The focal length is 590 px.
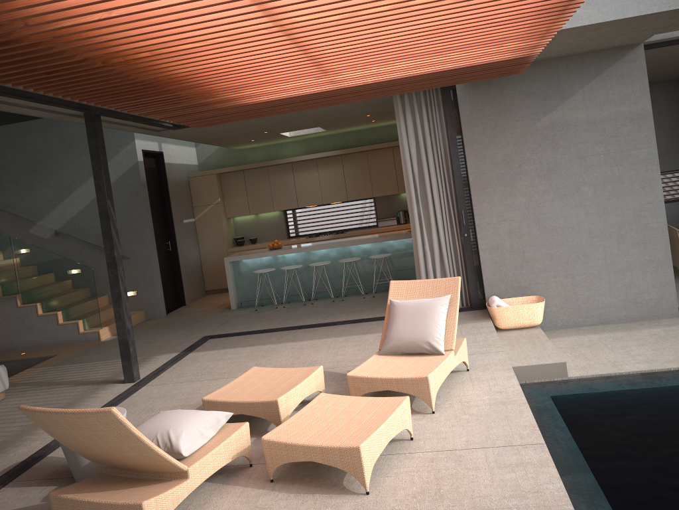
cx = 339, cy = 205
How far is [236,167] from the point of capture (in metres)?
12.1

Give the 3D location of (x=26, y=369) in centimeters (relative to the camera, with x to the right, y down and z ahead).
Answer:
(-412, 216, 772)

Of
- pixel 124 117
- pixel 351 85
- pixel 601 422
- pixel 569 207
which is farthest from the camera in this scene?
pixel 569 207

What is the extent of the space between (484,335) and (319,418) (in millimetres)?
2920

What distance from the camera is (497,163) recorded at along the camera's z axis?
719cm

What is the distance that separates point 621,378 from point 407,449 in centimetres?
259

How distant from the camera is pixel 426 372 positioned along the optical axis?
445cm

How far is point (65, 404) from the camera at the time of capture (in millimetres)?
5906

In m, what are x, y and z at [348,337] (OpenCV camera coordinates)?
(0.11, 1.58, 7.03)

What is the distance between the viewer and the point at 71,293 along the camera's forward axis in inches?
356

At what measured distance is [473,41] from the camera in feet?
15.6

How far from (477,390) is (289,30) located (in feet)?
10.3

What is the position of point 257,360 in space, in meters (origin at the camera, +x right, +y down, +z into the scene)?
(-0.92, 1.74, 6.58)

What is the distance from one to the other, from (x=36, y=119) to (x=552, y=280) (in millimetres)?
9013

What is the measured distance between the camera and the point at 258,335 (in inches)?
310

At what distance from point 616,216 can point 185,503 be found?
5719mm

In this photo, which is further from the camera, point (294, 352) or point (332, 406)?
point (294, 352)

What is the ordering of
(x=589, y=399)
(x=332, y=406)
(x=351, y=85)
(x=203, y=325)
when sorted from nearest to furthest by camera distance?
1. (x=332, y=406)
2. (x=589, y=399)
3. (x=351, y=85)
4. (x=203, y=325)

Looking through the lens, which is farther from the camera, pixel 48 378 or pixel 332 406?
pixel 48 378

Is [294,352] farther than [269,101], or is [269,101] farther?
[294,352]

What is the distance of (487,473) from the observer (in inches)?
134

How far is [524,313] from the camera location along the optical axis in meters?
6.79

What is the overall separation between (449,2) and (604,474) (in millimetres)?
3147
